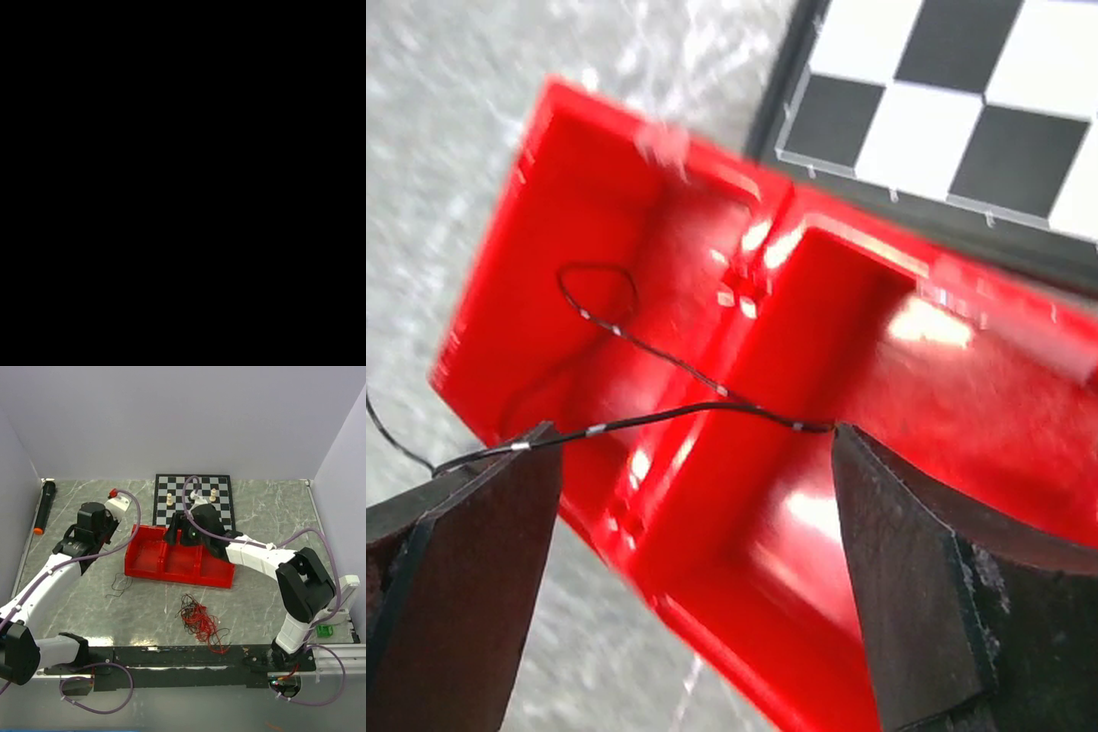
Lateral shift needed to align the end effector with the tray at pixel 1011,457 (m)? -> right by 0.112 meters
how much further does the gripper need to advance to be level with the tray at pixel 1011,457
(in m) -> approx. 0.031 meters
